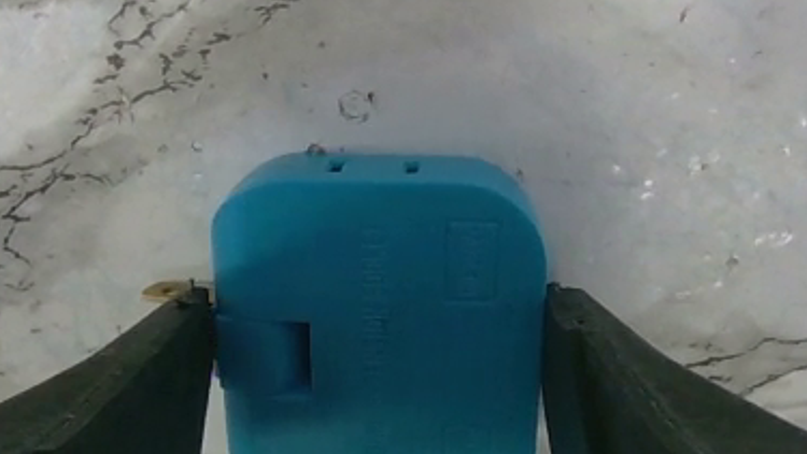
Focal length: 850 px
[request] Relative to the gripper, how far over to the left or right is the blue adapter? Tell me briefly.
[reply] 0.1 centimeters to the left to line up with the blue adapter.
